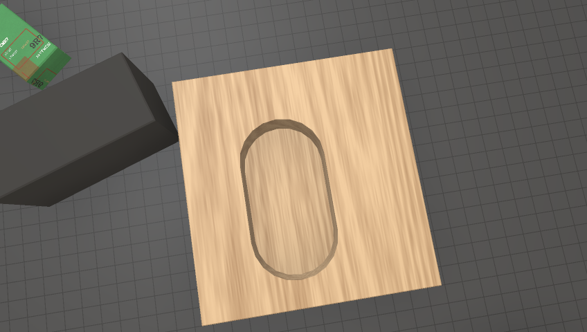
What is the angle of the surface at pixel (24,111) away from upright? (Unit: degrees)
90
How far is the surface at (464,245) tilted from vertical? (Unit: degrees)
90
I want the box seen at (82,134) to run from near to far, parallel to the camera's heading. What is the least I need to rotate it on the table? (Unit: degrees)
61
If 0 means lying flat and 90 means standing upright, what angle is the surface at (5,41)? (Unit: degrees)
0
